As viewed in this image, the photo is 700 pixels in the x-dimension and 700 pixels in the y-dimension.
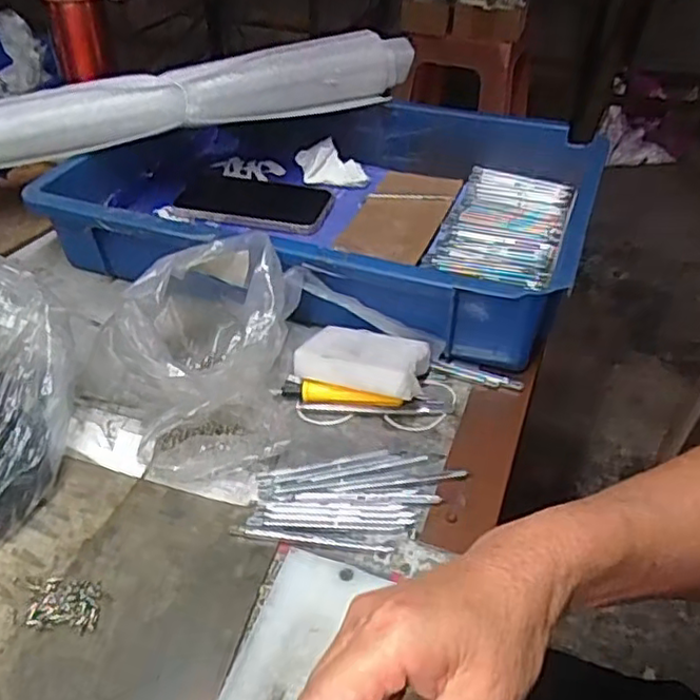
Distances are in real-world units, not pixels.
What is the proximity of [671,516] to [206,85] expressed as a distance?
0.49 meters

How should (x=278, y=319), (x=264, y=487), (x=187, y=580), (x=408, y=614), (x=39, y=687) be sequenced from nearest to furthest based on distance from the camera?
(x=408, y=614), (x=39, y=687), (x=187, y=580), (x=264, y=487), (x=278, y=319)

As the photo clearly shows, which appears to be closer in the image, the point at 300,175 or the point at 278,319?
the point at 278,319

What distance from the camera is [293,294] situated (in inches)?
19.58

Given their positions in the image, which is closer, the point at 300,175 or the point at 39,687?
the point at 39,687

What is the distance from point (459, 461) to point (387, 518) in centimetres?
9.9

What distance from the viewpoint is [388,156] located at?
68.6 cm

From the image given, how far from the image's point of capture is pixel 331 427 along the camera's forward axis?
0.46 metres

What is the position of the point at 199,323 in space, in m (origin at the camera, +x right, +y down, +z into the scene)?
(-0.112, -0.020, 0.507)

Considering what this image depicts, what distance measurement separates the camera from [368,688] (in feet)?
0.74

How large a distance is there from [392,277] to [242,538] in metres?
0.19

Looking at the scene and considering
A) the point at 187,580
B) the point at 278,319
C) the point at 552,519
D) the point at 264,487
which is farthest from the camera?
the point at 278,319

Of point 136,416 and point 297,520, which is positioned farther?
point 136,416

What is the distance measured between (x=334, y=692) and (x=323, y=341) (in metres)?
0.27

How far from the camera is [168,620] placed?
1.152 feet

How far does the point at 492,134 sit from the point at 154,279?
1.186 feet

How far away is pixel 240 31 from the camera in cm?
209.8

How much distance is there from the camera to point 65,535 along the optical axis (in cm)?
38.8

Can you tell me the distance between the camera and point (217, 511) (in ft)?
1.32

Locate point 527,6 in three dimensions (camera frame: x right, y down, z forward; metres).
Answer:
(0.371, -0.719, 1.463)

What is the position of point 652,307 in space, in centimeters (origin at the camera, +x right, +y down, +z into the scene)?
(65.4, -9.2, 151.8)

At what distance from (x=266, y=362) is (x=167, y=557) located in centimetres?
13.7

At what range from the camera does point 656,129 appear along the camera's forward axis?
74.15 inches
